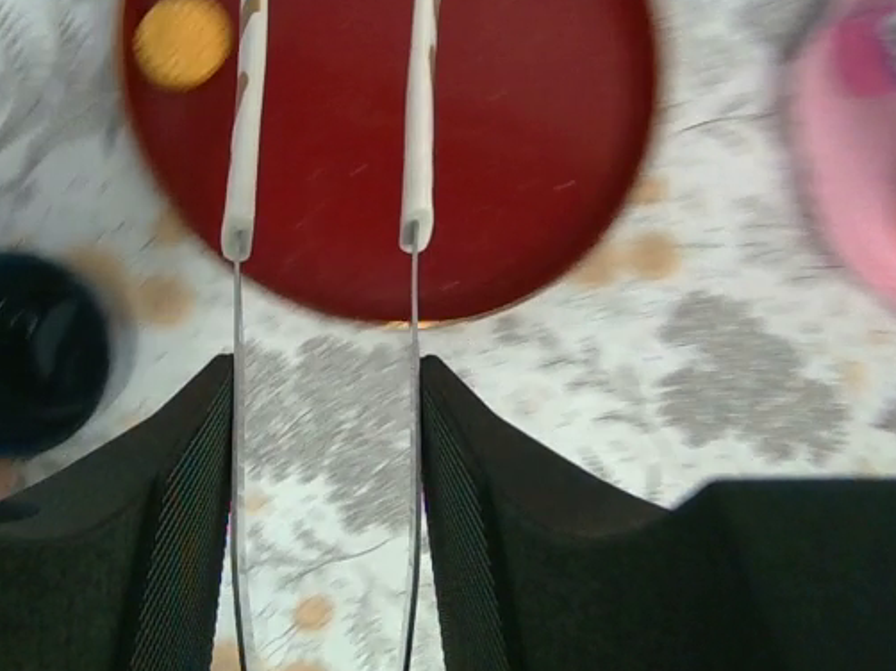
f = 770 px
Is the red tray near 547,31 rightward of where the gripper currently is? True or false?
true
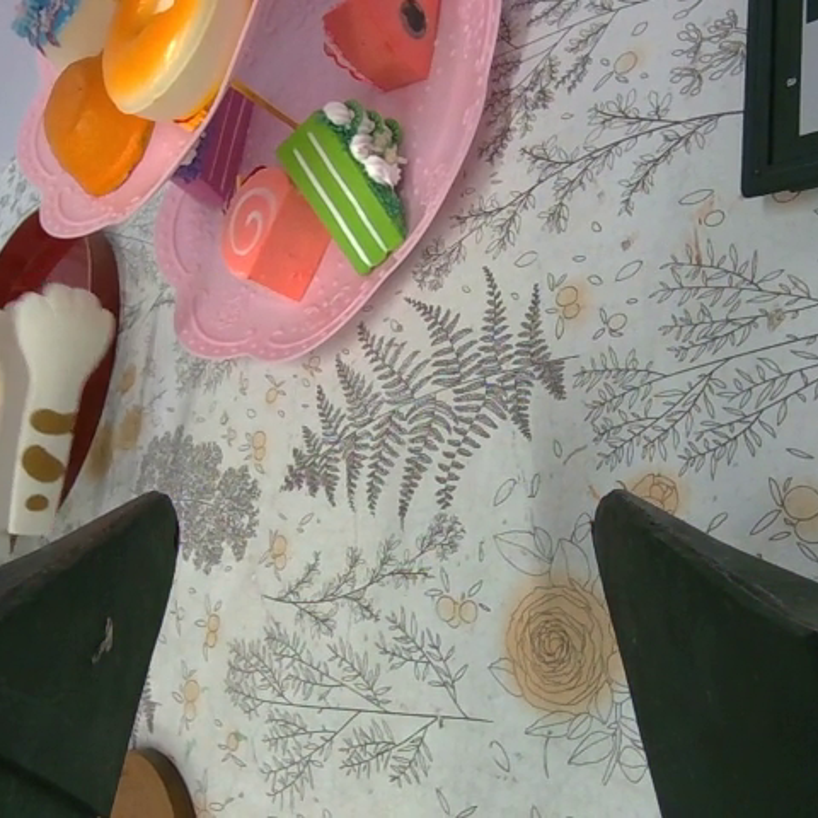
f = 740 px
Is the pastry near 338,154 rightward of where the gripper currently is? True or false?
false
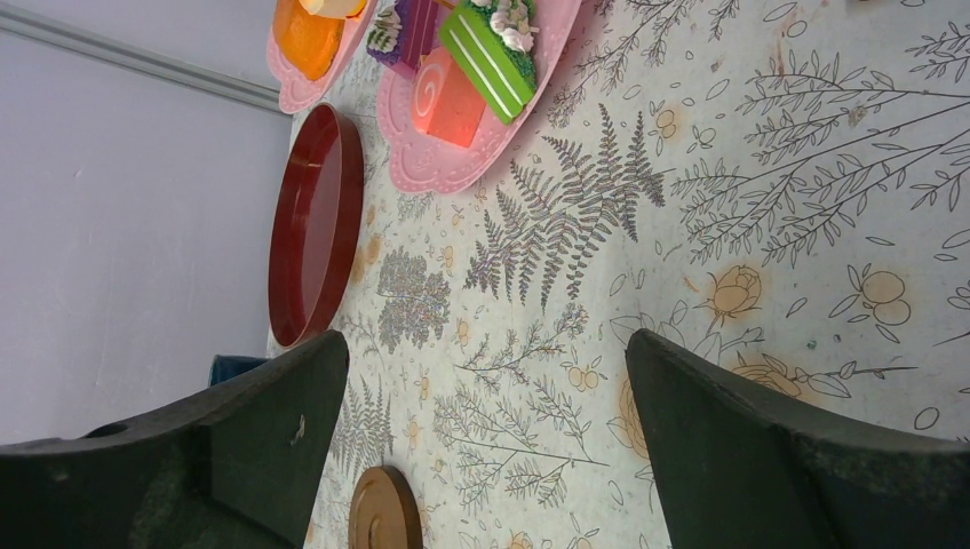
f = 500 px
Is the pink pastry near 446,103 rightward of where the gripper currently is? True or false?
false
